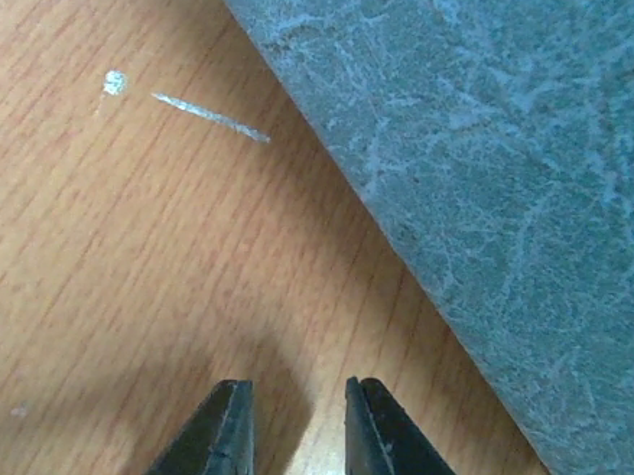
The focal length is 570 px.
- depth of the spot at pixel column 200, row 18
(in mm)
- The spot at pixel column 200, row 18 is at a depth of 110 millimetres.
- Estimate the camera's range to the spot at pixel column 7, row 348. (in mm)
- The range from the camera to the spot at pixel column 7, row 348 is 86 millimetres.
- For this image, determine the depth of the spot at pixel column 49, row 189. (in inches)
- In this image, the depth of the spot at pixel column 49, row 189 is roughly 3.6 inches.
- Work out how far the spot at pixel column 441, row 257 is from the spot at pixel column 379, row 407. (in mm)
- Measured point to point, the spot at pixel column 441, row 257 and the spot at pixel column 379, row 407 are 23 millimetres apart.
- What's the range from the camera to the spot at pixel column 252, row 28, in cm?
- Relative to the camera, the spot at pixel column 252, row 28 sits at a depth of 8.4 centimetres.
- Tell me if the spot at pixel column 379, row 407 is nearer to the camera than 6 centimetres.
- no
